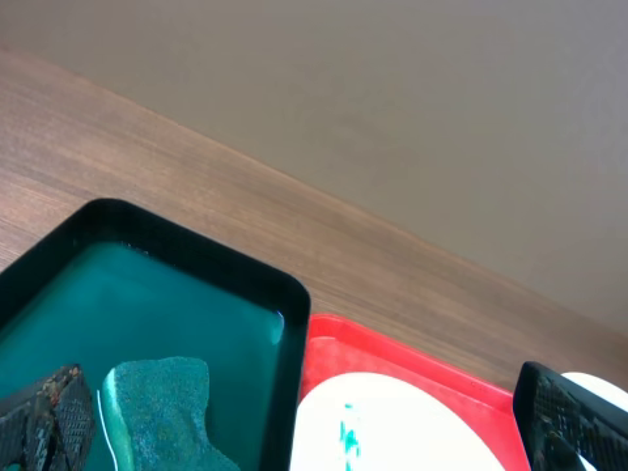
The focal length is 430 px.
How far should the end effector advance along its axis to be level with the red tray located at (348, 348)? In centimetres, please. 22 cm
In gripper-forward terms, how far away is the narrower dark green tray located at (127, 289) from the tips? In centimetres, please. 19 cm
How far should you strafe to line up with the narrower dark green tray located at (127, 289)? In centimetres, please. left: 13 cm
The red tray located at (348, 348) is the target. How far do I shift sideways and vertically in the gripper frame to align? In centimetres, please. right: 4 cm, then down: 18 cm
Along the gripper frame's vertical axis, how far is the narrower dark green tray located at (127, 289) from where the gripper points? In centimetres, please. down: 10 cm
